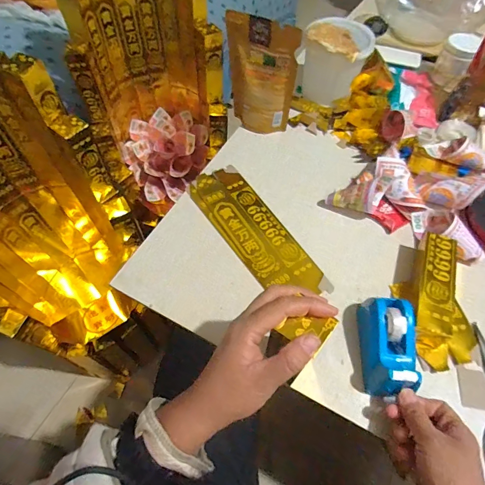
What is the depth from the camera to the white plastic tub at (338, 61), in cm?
66.0
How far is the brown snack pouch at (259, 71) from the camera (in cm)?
58.5
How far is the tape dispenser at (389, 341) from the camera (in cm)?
40.7
